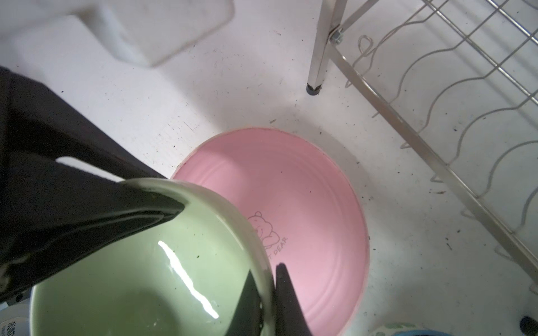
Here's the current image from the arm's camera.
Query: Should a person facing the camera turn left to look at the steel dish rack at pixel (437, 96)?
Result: yes
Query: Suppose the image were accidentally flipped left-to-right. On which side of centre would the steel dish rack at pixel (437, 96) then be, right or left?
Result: left
